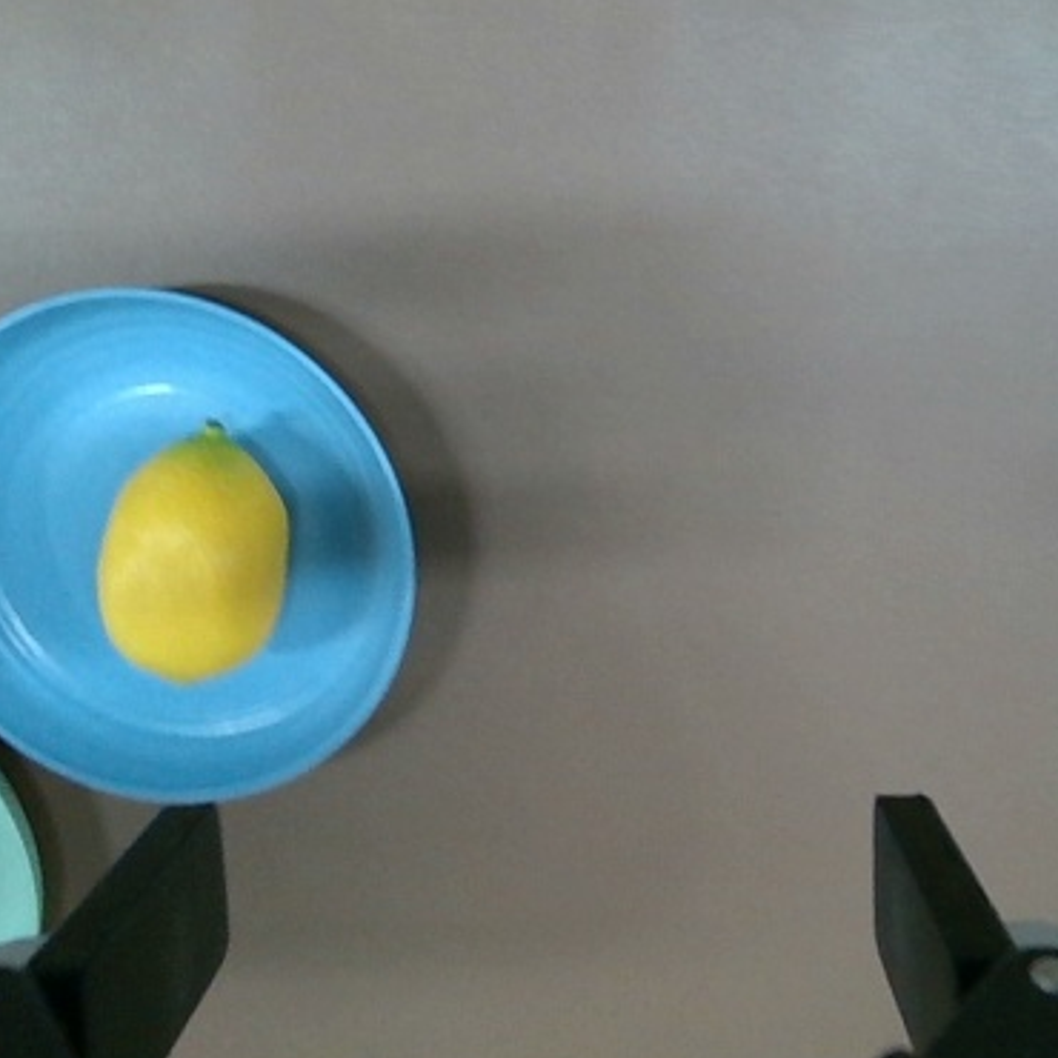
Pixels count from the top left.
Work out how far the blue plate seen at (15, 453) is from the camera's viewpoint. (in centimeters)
approximately 41.3cm
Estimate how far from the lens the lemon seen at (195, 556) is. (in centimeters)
approximately 36.3cm
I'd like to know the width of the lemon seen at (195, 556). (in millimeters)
approximately 72mm
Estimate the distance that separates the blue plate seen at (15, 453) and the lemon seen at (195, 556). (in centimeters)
approximately 10.6cm
